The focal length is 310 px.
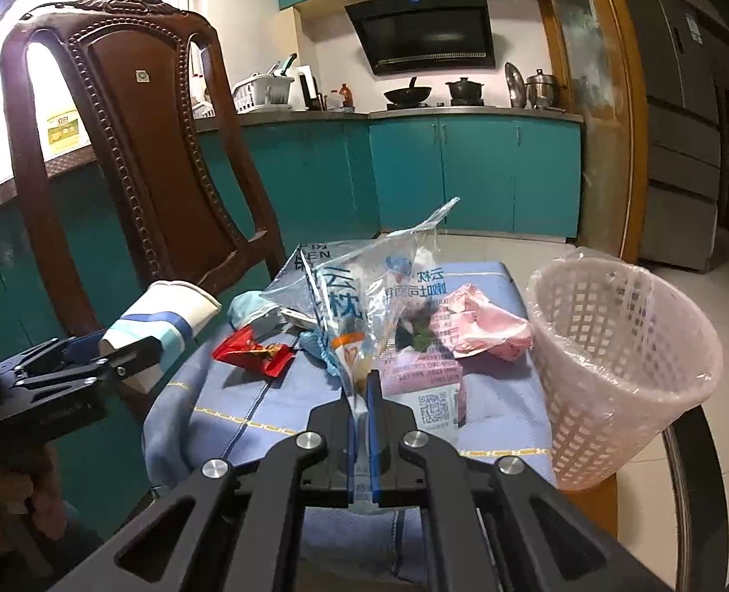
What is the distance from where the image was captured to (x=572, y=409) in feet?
0.796

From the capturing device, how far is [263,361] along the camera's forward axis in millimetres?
323

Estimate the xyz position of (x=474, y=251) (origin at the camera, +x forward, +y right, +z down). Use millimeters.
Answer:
(1605, 604, -244)

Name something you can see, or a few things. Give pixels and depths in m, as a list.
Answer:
- red wrapper (253, 355): 0.321 m
- pink lined waste basket (617, 358): 0.364 m
- dark wooden chair (133, 143): 0.265 m

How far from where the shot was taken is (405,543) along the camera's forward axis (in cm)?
16.7

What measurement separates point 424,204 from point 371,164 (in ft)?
1.331

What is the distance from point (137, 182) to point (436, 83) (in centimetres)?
207.5

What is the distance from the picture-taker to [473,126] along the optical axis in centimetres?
145.0

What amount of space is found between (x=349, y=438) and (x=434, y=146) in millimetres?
1809

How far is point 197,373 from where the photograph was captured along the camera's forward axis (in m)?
0.323

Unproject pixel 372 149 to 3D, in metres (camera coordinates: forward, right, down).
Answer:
(1.720, 0.051, -0.890)

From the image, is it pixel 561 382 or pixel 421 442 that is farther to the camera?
pixel 561 382

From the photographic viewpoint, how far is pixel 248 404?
0.975 ft

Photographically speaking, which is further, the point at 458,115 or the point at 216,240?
the point at 458,115

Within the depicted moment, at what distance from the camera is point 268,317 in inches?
15.74

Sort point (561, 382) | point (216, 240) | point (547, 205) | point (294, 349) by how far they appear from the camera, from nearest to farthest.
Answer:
1. point (561, 382)
2. point (294, 349)
3. point (216, 240)
4. point (547, 205)

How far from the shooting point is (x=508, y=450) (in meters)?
0.203

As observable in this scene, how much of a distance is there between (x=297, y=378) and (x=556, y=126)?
179.7 centimetres
